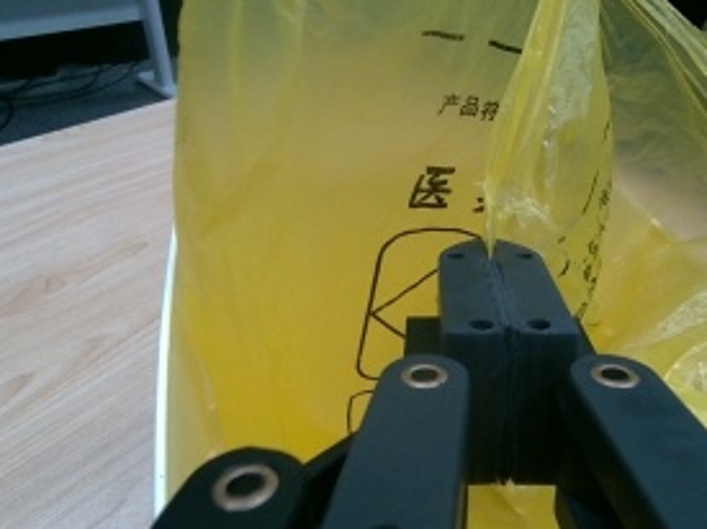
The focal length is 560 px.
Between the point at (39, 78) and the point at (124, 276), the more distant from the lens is the point at (39, 78).
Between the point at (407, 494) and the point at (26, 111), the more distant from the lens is the point at (26, 111).
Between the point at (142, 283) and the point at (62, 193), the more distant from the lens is the point at (62, 193).
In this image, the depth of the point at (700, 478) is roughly 5.1 cm.
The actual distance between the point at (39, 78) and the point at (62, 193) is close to 179.1 cm.
